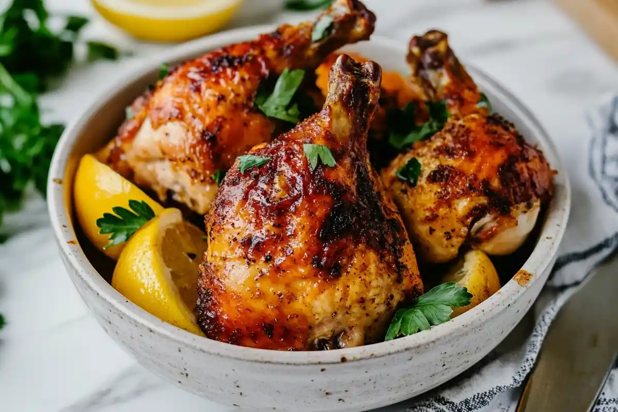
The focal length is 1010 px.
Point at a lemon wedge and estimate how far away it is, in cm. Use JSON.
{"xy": [162, 269], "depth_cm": 44.3}
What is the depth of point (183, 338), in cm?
40.0
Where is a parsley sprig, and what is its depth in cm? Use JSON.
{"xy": [428, 310], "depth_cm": 42.0}
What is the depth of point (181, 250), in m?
0.464
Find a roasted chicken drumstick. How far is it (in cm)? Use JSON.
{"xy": [308, 235], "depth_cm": 41.3}
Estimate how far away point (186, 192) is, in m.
0.483
